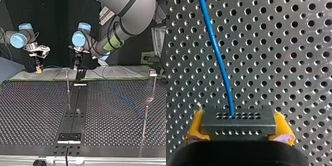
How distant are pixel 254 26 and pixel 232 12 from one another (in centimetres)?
3.6

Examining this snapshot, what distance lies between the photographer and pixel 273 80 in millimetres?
302

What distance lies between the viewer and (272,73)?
11.78 inches

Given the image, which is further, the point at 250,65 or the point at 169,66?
the point at 169,66

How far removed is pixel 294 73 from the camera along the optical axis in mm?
294

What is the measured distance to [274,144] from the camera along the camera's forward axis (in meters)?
0.09

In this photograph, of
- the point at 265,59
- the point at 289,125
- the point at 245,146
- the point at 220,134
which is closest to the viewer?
the point at 245,146

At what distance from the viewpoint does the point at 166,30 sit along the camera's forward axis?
12.14 inches

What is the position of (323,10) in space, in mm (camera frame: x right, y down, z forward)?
(91, -89, 267)

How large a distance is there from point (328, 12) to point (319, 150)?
19.7cm

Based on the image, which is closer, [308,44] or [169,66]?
[308,44]

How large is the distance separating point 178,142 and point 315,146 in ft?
0.75

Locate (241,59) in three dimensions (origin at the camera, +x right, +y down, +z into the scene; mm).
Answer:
(-11, -33, 301)

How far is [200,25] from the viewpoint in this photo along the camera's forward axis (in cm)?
29.7

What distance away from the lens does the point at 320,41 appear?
0.910 feet

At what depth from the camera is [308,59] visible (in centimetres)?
28.6

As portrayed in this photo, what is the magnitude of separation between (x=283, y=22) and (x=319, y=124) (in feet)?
0.51

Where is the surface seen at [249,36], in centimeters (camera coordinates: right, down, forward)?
(0.1, -6.4, 29.1)

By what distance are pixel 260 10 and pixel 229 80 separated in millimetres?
107

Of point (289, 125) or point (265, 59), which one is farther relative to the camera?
point (289, 125)

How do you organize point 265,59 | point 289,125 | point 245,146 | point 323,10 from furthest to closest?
point 289,125
point 265,59
point 323,10
point 245,146

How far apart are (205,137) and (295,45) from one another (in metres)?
0.21

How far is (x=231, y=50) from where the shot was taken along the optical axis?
0.984ft
